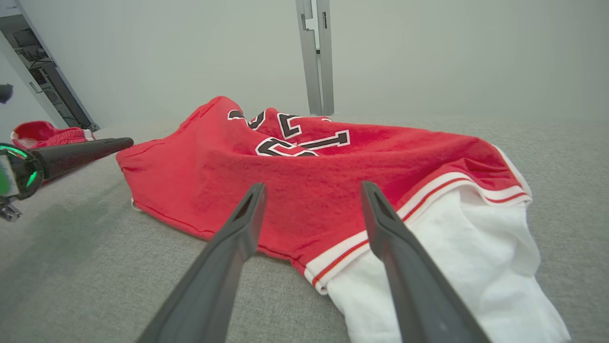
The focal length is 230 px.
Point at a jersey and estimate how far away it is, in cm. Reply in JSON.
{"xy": [400, 162], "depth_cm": 16.1}
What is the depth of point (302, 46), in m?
0.621
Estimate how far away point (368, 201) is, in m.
0.092
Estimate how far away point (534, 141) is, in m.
0.270
